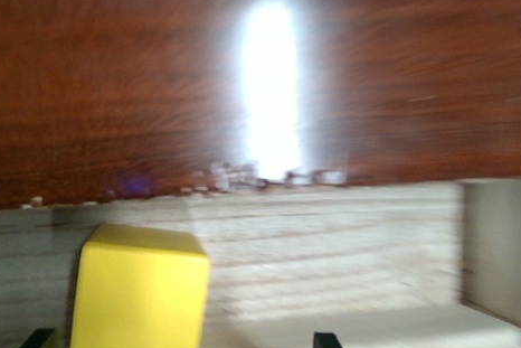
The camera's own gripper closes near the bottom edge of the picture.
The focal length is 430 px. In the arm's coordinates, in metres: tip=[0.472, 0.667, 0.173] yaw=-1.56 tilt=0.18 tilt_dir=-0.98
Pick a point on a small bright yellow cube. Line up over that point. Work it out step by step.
Small bright yellow cube: pixel (142, 281)
Where the gripper would land: (184, 320)
Error right in the image ≈ -0.018 m
Error up in the image ≈ 0.018 m
Image right, in the arm's axes = (cos(yaw), sin(yaw)) = (cos(-1.56), sin(-1.56)) = (0.011, -1.000)
Image up, in the arm's axes = (-sin(yaw), cos(yaw)) = (1.000, 0.011)
Move = error right × image right + error up × image up = -0.018 × (0.011, -1.000) + 0.018 × (1.000, 0.011) = (0.018, 0.018) m
New position = tip + move = (0.472, 0.667) + (0.018, 0.018) = (0.490, 0.685) m
Length of the move = √(0.018² + 0.018²) = 0.025 m
Lined up already (within 0.02 m)? 0.025 ≥ 0.02, so no
